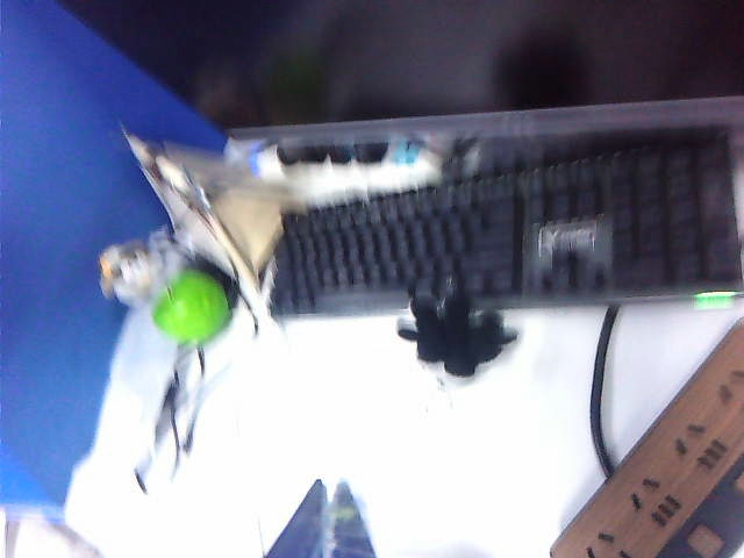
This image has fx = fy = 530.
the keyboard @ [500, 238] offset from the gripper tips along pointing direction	32.2 centimeters
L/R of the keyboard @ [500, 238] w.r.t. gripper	Right
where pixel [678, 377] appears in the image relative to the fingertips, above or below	Above
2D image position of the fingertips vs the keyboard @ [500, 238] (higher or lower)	Lower
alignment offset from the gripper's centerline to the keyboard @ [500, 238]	Right by 10.1 centimeters / down by 11.6 centimeters
